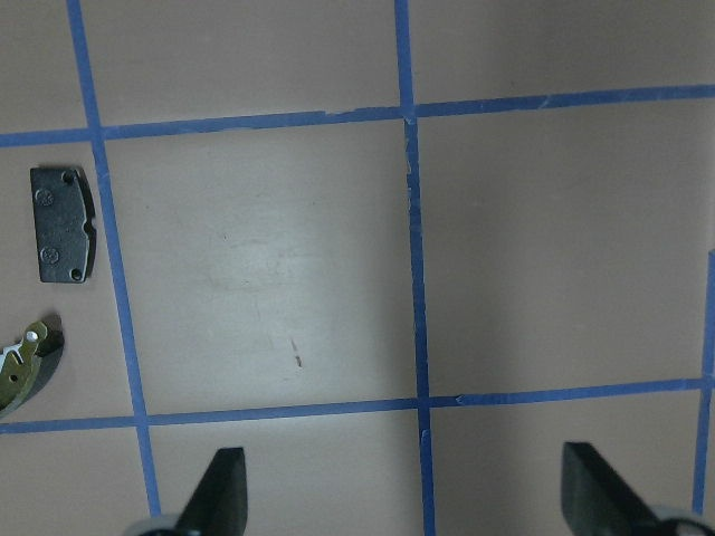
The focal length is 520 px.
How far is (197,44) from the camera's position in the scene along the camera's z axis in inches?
15.01

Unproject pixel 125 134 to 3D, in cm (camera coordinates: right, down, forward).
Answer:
(-17.9, -10.3, 39.4)

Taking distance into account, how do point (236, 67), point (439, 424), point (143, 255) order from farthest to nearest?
point (439, 424) → point (143, 255) → point (236, 67)

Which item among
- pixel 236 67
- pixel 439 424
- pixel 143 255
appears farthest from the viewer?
pixel 439 424

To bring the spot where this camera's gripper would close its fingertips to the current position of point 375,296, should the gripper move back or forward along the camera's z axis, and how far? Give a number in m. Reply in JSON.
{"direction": "forward", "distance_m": 0.262}

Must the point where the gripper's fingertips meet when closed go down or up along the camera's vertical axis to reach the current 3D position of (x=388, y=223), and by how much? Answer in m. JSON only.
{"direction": "up", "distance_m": 0.094}

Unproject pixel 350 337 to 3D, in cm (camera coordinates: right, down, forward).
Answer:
(-0.8, 5.6, 43.0)

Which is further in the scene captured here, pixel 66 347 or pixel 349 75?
pixel 66 347

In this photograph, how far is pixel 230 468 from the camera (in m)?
0.132

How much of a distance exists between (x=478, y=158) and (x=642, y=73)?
0.446 ft

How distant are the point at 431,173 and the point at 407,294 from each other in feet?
0.322

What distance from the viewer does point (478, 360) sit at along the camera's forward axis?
435mm

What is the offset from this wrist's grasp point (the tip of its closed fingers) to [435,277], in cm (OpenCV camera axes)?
(4.8, -5.1, 25.9)

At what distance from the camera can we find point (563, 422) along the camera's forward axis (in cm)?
44.7

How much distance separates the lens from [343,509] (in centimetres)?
46.3

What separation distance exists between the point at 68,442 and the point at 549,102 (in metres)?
0.485

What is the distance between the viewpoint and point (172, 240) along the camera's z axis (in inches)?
16.19

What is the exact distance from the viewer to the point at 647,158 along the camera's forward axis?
0.401m

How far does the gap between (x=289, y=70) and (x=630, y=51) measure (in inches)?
10.00

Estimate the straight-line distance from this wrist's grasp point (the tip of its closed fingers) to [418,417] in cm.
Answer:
29.5

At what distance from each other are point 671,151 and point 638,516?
372 millimetres

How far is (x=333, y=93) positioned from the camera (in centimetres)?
38.9

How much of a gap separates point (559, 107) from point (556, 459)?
0.297 meters

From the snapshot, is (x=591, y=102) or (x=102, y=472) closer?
(x=591, y=102)

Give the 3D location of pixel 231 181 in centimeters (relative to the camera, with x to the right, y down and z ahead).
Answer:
(-10.0, -6.9, 40.2)

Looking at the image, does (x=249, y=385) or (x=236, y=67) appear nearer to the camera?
(x=236, y=67)

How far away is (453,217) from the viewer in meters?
0.409
